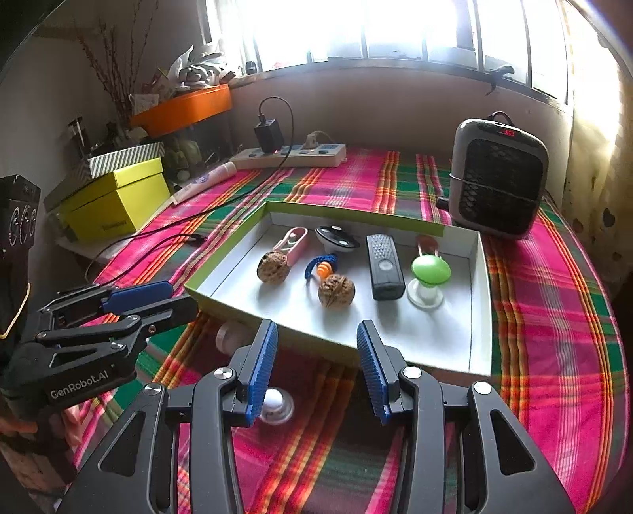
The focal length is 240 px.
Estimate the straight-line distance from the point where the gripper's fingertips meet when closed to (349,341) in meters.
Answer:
0.057

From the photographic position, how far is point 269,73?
477 mm

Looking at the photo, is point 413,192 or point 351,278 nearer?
point 351,278

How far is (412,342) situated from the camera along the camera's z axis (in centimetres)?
16.7

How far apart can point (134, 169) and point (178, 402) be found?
0.475m

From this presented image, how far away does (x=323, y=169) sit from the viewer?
0.426 m

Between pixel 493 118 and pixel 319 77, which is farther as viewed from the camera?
pixel 319 77

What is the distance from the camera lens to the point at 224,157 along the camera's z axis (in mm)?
591

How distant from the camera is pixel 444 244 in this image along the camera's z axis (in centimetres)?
22.1

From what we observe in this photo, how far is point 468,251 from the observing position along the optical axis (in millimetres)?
213

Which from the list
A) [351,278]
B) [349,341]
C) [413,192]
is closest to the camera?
[349,341]

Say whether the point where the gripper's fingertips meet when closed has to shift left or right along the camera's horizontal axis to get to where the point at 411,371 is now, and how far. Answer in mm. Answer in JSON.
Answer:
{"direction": "right", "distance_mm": 34}

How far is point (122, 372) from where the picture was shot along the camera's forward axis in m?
0.074

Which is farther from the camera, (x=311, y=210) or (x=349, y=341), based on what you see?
(x=311, y=210)

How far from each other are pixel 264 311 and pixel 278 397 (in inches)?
3.62

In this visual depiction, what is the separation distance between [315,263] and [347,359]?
97 mm

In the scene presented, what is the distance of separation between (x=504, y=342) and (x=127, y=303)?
294mm

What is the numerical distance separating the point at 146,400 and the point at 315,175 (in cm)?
41.0

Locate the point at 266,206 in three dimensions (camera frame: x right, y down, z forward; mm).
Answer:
(-58, -70, 281)

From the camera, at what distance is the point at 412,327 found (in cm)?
17.6

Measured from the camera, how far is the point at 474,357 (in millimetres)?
139

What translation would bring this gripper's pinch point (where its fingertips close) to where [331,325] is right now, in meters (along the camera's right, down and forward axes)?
(0.013, 0.011, 0.060)

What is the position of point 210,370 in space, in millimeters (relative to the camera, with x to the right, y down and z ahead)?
(-83, 84, 170)

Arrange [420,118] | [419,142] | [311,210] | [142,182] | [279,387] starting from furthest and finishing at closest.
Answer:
1. [419,142]
2. [420,118]
3. [142,182]
4. [311,210]
5. [279,387]

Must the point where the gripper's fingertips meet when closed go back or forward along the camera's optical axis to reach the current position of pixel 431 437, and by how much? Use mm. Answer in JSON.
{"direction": "back", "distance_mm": 82}

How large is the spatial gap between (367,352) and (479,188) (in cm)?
22.8

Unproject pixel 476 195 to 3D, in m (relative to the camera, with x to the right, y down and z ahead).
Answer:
(0.179, -0.077, 0.217)
